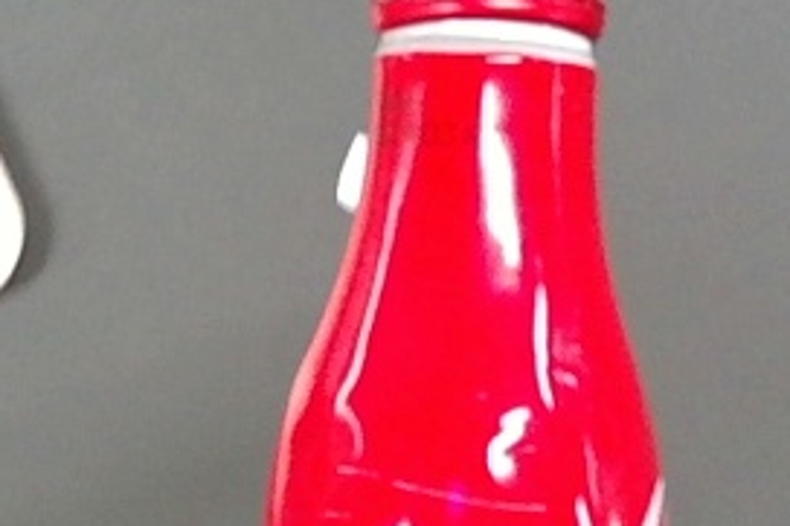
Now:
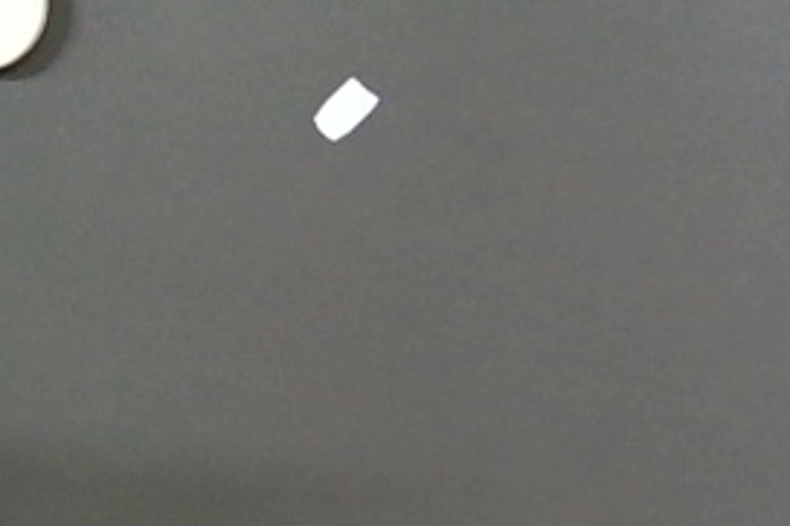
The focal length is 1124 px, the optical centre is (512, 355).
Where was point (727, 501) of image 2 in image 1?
out of view
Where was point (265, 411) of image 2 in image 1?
hidden
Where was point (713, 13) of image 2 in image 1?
out of view
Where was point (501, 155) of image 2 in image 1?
hidden
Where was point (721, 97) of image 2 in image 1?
out of view
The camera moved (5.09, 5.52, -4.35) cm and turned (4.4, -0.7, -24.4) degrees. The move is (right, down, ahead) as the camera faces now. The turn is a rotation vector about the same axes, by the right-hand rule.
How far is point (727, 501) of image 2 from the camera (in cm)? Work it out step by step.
Match in image 1: out of view, so can't triangulate
Depth ≈ 55.6 cm
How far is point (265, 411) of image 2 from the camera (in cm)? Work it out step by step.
Match in image 1: hidden, so can't triangulate
Depth ≈ 56.1 cm
